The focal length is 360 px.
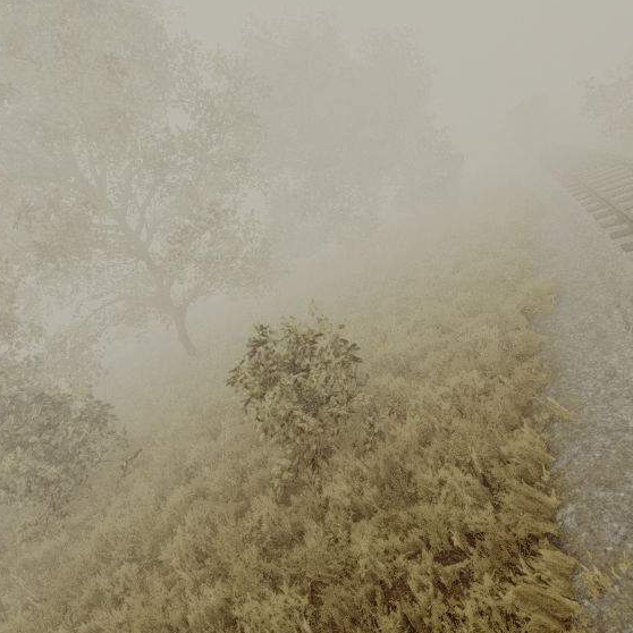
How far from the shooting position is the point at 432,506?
13.2 feet

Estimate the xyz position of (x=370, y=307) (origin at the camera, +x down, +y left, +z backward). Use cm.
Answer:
(-28, -174, -1152)

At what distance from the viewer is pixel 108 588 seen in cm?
542

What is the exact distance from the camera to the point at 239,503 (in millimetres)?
6014

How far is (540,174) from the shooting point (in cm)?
2108

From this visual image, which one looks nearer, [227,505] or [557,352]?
[557,352]

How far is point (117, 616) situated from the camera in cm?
486

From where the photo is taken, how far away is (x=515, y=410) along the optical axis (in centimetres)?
511

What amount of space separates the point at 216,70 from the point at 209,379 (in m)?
10.5

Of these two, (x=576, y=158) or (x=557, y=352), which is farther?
(x=576, y=158)

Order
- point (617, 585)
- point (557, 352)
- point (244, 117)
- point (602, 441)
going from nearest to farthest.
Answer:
point (617, 585) → point (602, 441) → point (557, 352) → point (244, 117)

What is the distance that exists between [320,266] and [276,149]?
7790 mm

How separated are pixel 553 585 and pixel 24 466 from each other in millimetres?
8854

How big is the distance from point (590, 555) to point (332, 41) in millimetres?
28809

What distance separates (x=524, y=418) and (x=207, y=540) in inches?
196

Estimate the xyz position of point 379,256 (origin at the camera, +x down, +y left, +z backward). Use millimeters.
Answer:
(-3293, -3505, -19847)

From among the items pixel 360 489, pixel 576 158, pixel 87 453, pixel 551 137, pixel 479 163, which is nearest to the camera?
pixel 360 489

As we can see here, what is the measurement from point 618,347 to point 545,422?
1.61m

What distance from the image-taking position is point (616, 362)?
453cm

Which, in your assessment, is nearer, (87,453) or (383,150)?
(87,453)

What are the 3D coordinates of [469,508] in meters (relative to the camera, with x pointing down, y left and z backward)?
(2.08, -1.66, -3.87)

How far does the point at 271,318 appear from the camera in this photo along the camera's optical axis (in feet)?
53.6

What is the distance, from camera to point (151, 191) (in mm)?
14437
